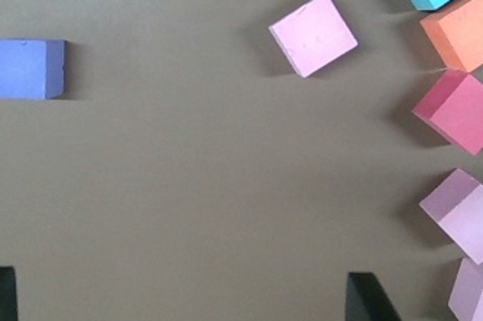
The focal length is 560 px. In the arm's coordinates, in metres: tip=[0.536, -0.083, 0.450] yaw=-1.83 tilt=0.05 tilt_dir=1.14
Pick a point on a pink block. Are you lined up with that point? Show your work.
Pink block: at (314, 36)
Spot straight below the gripper: (228, 113)
Gap right in the image ≈ 0.086 m
Gap up in the image ≈ 0.081 m
Image right, in the arm's axes = (cos(yaw), sin(yaw)) = (cos(-1.83), sin(-1.83)) = (-0.256, -0.967)
Image up, in the arm's axes = (-sin(yaw), cos(yaw)) = (0.967, -0.256)
Move = gap right · image right + gap up · image up = 0.086 · (-0.256, -0.967) + 0.081 · (0.967, -0.256) = (0.056, -0.104) m
Goal = tip + move = (0.536, -0.083) + (0.056, -0.104) = (0.592, -0.187) m
Distance to move = √(0.056² + (-0.104)²) = 0.118 m
Lined up (within 0.02 m)? 0.118 ≥ 0.02, so no
